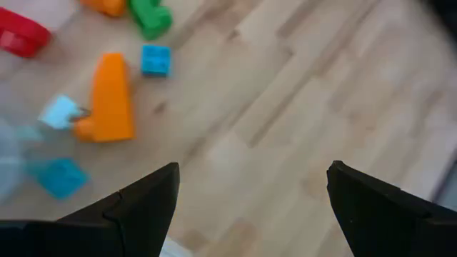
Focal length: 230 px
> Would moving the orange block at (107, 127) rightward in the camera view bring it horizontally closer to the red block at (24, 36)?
No
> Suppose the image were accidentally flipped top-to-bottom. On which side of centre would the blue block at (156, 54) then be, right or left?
Left
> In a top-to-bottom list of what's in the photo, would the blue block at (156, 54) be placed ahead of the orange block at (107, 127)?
Yes
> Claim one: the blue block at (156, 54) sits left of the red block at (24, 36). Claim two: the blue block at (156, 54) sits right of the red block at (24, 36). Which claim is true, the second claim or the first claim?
The second claim
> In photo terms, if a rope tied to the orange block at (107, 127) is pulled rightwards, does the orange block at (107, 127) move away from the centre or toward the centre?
Toward the centre
